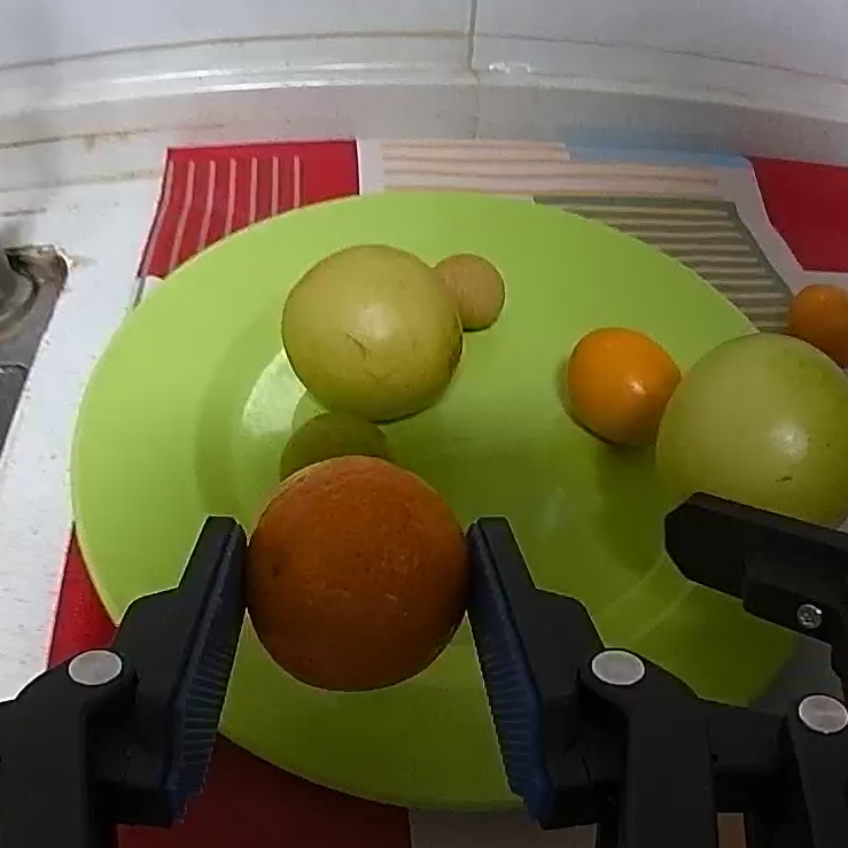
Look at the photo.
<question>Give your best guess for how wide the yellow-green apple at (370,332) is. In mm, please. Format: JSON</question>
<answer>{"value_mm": 48}</answer>
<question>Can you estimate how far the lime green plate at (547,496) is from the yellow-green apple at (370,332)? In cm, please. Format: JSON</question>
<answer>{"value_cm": 6.8}</answer>
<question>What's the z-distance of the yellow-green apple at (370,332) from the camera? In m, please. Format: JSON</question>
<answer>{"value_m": 0.185}</answer>
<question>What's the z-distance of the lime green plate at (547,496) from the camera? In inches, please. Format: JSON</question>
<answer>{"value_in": 7.5}</answer>
